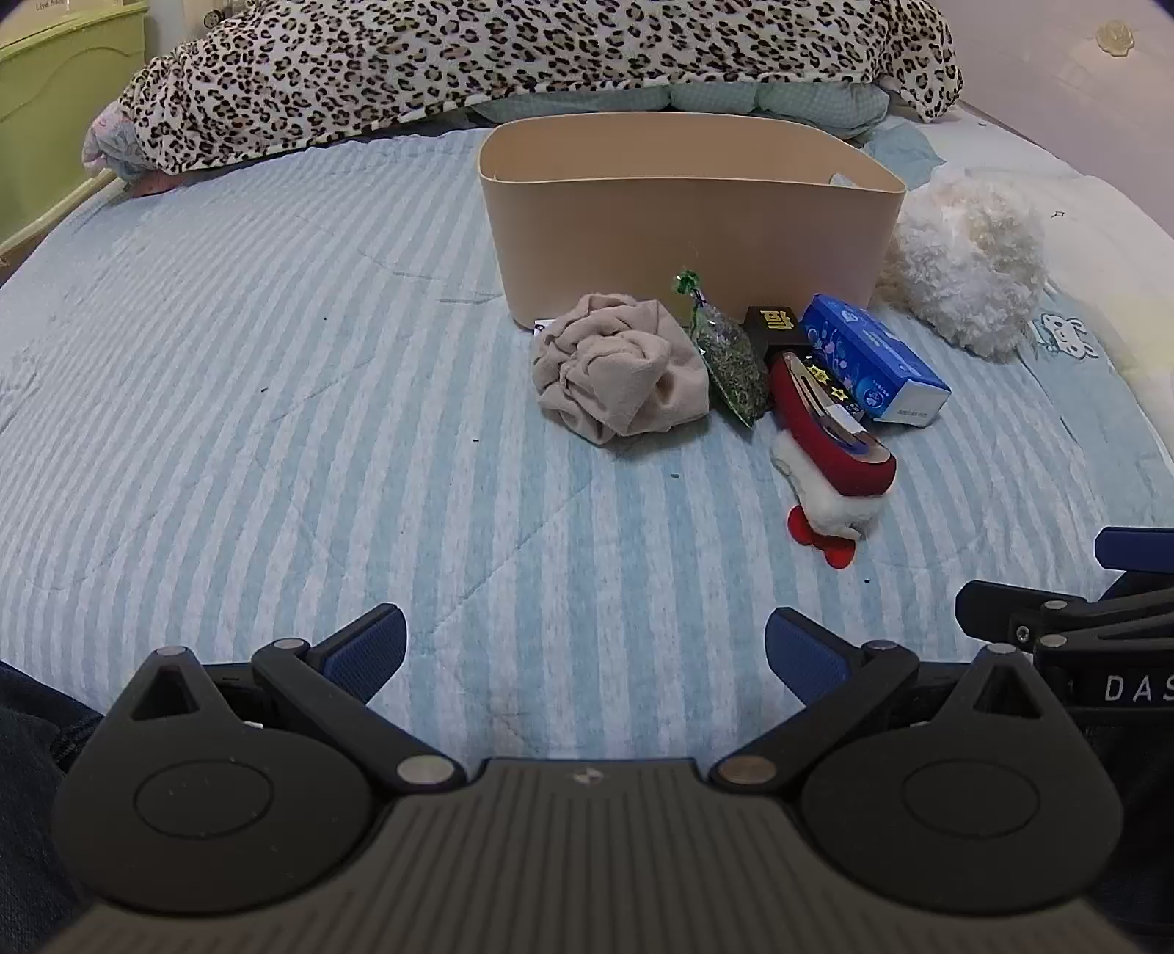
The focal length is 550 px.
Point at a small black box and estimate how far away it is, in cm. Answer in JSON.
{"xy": [771, 326], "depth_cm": 33.0}
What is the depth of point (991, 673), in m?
0.07
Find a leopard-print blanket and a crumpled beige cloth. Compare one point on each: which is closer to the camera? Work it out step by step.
Leopard-print blanket: at (513, 66), depth ~ 61.2 cm
Crumpled beige cloth: at (616, 366), depth ~ 25.0 cm
Compare the depths: 25.0 < 61.2
Closer to the camera: crumpled beige cloth
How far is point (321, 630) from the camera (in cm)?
22.9
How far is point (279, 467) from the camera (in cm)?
28.7
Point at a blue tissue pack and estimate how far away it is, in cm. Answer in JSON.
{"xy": [872, 360], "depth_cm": 28.8}
